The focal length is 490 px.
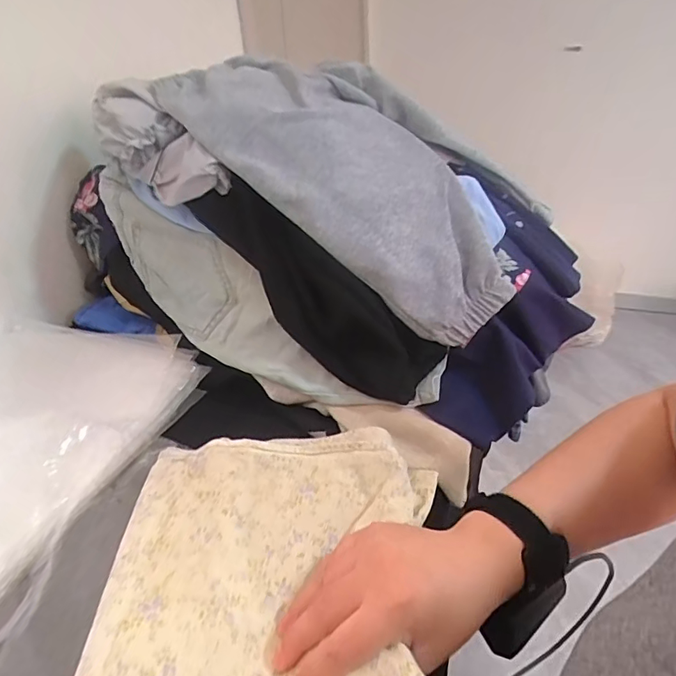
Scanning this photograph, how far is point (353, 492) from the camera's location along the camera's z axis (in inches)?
14.92

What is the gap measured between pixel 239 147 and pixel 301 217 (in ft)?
0.36

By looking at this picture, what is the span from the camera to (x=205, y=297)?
0.58 m

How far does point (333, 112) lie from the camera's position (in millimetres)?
522

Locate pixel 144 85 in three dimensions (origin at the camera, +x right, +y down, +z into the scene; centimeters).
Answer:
(-24.0, -31.1, 60.2)

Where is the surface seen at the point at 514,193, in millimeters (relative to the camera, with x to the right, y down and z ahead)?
(202, -165, 557)

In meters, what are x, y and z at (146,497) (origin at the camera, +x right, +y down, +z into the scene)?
(-0.152, 0.126, 0.386)

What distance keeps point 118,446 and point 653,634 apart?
0.41m

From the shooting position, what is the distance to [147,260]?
2.020 feet

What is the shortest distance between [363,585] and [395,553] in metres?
0.03

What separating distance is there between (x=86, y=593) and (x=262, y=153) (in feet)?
1.36

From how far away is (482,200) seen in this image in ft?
1.67

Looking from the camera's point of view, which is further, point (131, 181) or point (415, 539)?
point (131, 181)

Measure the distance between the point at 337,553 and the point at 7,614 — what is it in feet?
0.78

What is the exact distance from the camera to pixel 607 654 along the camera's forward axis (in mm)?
208

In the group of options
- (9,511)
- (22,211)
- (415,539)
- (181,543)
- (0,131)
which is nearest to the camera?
(415,539)

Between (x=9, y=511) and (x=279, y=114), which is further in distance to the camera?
(x=279, y=114)

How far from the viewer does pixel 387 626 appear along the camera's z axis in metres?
0.27

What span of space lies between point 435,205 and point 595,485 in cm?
29.7

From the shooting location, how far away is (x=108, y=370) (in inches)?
22.69

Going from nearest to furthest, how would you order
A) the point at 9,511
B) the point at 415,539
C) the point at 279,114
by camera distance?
the point at 415,539, the point at 9,511, the point at 279,114

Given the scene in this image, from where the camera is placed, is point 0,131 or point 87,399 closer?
point 87,399

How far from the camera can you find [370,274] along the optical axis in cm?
47.2
